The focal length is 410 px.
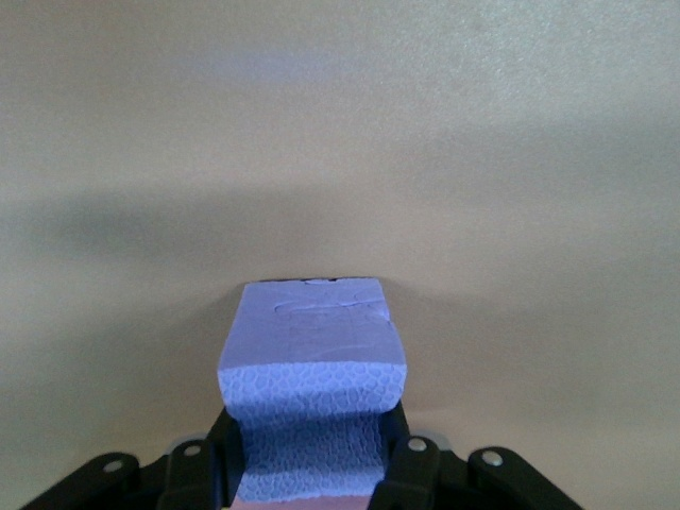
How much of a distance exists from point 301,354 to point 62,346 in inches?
5.36

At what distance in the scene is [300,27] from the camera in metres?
0.15

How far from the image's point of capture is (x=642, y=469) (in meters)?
0.21

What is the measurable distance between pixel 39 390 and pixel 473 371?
0.21 meters

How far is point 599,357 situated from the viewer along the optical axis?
0.20 metres

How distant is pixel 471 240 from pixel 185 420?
0.16 meters

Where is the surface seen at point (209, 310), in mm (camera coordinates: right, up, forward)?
(-60, -25, 186)

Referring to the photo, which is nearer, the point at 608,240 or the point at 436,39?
the point at 436,39

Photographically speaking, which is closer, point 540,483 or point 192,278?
point 540,483

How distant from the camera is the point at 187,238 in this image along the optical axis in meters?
0.18

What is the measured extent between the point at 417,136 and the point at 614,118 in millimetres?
79

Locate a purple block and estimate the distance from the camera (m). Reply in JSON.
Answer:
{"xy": [312, 366], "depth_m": 0.126}

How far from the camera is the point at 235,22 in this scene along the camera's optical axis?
0.15m

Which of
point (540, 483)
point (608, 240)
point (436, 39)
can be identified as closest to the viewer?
point (540, 483)

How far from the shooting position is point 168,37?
15.2 cm

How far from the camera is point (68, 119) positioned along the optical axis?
0.532ft

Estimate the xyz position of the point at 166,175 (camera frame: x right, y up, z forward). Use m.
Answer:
(-0.072, 0.033, 0.168)

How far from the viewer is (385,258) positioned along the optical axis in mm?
179
